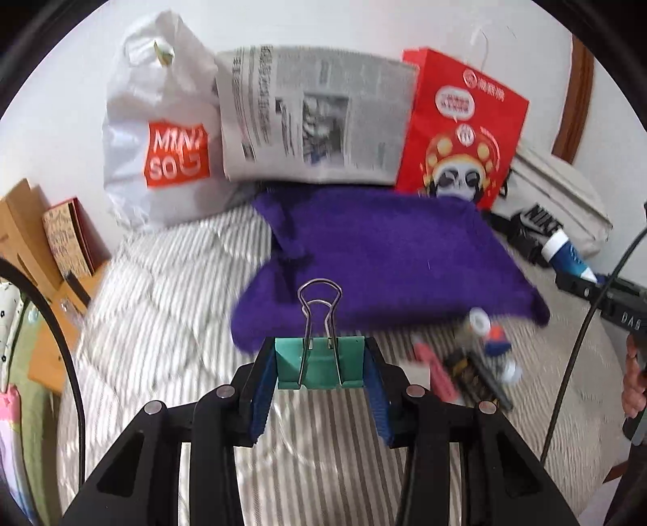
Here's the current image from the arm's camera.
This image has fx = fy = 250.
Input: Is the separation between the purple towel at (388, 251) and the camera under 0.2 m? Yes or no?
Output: no
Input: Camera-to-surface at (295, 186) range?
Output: 0.330 m
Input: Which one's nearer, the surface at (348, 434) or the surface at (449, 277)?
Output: the surface at (348, 434)
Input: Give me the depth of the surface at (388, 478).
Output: 0.135 m
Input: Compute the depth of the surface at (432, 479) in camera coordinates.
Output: 0.040 m
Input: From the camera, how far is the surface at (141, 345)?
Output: 0.194 m
